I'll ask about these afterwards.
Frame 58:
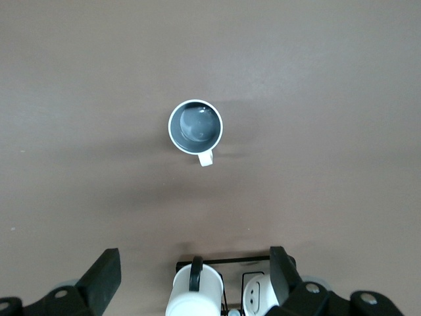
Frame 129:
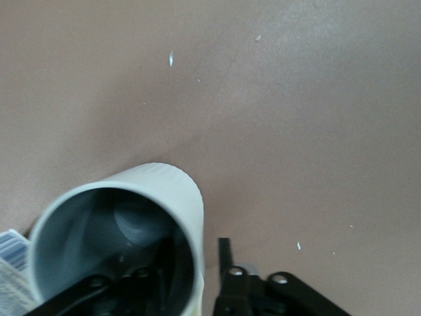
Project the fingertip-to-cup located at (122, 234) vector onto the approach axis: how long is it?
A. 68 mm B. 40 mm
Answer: B.
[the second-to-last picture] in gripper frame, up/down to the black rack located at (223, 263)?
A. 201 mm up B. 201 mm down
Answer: B.
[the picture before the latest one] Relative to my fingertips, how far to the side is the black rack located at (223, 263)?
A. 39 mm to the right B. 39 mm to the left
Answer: A.
